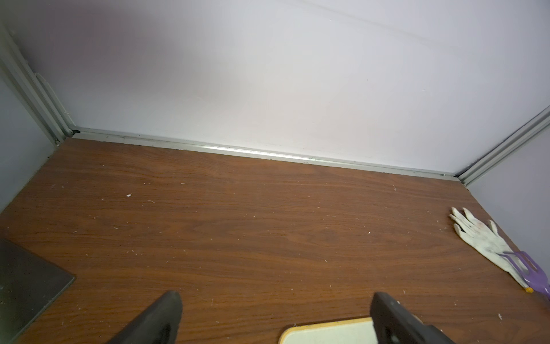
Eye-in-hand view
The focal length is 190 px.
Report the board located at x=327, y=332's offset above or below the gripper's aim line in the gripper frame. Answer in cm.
down 21.9
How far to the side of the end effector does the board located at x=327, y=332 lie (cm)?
right 7.7
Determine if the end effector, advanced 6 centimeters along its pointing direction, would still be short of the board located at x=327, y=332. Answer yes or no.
yes
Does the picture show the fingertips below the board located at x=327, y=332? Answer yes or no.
no
